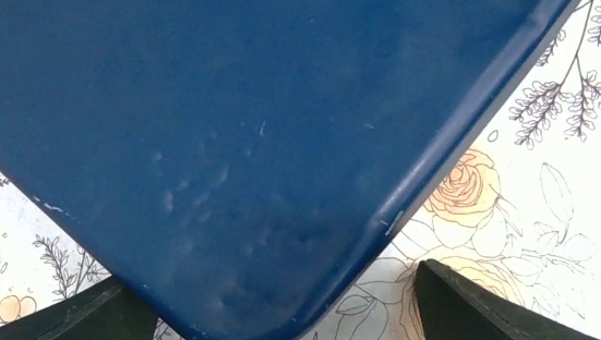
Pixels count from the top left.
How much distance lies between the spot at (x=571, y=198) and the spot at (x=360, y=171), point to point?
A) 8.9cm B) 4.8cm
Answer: A)
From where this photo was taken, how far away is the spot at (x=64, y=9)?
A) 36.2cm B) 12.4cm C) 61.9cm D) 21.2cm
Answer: B)
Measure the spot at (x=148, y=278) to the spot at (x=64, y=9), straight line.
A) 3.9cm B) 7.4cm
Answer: B)
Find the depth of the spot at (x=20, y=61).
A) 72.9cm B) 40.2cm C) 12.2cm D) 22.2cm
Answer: C)
